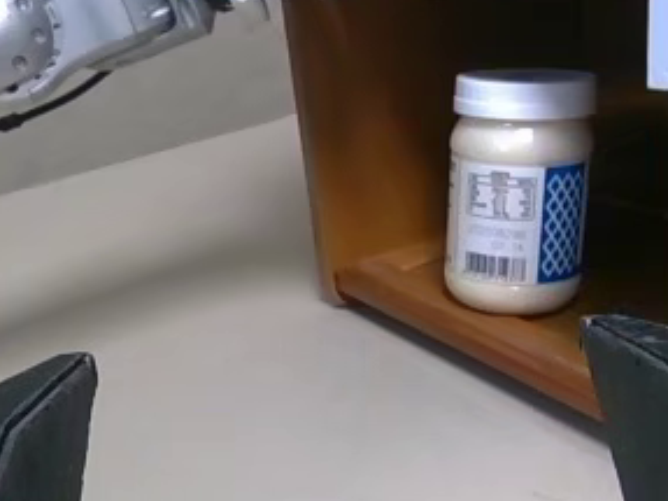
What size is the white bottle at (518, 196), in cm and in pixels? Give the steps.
Physical size ≈ 9.6 cm
Edges: (511, 314), (526, 72)
Size in pixels = √((526 − 511)² + (314 − 72)²) = 242 px
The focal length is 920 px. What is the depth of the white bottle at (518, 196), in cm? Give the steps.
Distance from the camera = focal length × physical size ÷ size in pixels = 920 × 9.6 ÷ 242 = 36.5 cm
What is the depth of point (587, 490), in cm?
29.4
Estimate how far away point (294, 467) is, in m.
0.322
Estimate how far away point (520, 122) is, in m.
0.353
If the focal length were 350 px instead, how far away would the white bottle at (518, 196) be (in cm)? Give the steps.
Distance from the camera = focal length × physical size ÷ size in pixels = 350 × 9.6 ÷ 242 = 13.9 cm
